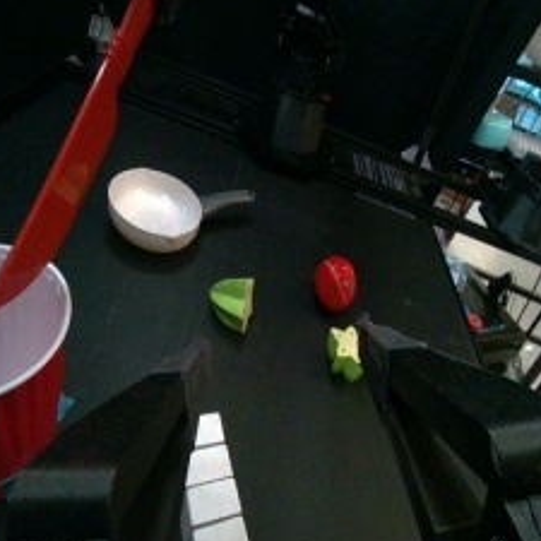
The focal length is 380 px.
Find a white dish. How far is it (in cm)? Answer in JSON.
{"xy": [155, 207], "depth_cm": 53.8}
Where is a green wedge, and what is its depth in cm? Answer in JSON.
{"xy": [234, 304], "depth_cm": 43.0}
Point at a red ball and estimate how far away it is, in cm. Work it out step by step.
Location: (333, 284)
Edge pixels: (316, 283), (354, 283)
Apparent size = 354 − 316 = 38 px
Real size ≈ 5.0 cm
Distance from the camera = focal length × real size / apparent size = 380 × 5.0 / 38 = 50.0 cm
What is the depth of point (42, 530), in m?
0.07
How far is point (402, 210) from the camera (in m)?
0.79
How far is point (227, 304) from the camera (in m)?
0.43
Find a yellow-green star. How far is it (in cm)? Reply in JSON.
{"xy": [345, 352], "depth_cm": 43.5}
